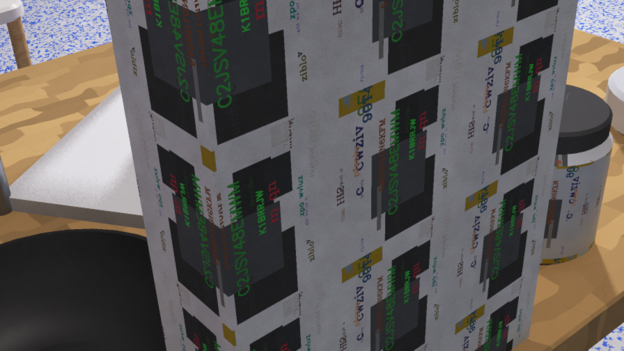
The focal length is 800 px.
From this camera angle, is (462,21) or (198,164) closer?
(198,164)

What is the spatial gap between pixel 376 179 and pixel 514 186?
102mm

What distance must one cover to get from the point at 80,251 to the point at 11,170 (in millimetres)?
195

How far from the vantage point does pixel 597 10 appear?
264.0 centimetres

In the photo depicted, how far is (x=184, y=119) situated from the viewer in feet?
0.84

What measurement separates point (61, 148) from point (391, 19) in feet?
1.43

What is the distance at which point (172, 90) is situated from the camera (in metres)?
0.26

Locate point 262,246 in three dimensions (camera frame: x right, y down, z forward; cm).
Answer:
(-1.8, 2.5, 28.2)

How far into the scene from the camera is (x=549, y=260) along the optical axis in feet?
1.67

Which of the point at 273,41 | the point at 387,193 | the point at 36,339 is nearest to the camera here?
the point at 273,41

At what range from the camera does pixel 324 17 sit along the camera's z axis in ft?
0.85

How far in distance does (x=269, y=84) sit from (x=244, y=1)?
0.099 ft

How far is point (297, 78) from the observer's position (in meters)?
0.26

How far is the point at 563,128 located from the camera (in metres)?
0.47

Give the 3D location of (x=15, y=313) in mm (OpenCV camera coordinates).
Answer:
(-175, 82, 471)

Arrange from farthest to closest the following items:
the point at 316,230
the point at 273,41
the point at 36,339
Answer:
the point at 36,339
the point at 316,230
the point at 273,41

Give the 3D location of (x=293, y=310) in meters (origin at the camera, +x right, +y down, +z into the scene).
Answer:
(-0.007, 0.052, 0.308)

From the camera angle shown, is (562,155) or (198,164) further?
(562,155)

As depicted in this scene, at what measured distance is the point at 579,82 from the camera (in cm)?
74.7

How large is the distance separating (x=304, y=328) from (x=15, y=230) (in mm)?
331

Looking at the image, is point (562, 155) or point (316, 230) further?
point (562, 155)

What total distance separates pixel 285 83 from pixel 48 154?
1.417 ft

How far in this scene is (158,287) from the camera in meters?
0.33
